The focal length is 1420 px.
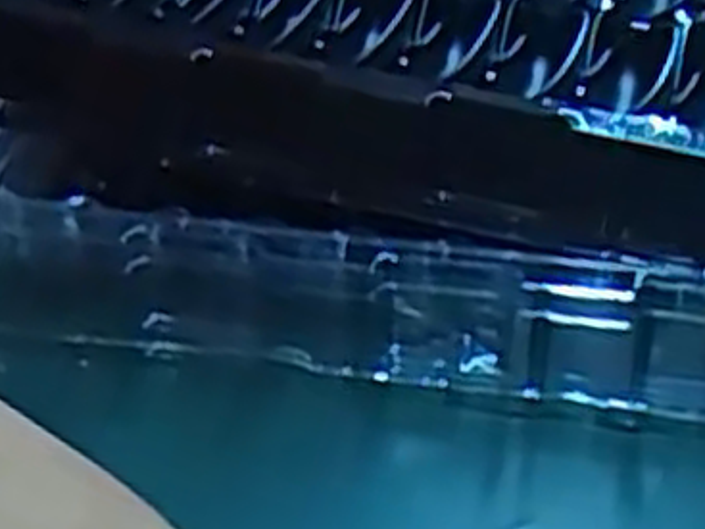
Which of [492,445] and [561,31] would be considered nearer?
[492,445]

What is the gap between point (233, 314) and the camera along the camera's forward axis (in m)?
0.463

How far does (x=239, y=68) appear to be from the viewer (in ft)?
1.499

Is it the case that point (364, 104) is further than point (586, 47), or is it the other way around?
point (586, 47)

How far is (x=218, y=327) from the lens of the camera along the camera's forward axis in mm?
465

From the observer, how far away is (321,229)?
457 millimetres

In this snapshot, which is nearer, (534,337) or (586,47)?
(534,337)

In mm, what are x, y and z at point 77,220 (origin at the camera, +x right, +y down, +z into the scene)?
(-92, -15, 478)

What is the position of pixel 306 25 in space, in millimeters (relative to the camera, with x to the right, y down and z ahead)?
(-17, -88, 521)

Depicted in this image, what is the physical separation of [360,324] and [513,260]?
0.053 m

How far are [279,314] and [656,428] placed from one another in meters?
0.125

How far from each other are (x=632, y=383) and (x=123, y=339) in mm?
165

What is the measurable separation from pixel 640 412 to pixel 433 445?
67mm

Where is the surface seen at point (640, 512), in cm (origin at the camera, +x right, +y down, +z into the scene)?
(8.9, 7.6, 44.4)

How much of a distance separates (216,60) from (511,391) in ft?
0.465

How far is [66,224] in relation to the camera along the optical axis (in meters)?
0.485

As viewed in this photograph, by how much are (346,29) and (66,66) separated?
10.4cm

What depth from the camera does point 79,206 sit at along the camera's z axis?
1.565ft

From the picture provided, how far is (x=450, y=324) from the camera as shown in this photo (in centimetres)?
45.4

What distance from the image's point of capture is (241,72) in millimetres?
457

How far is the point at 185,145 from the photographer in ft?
1.540
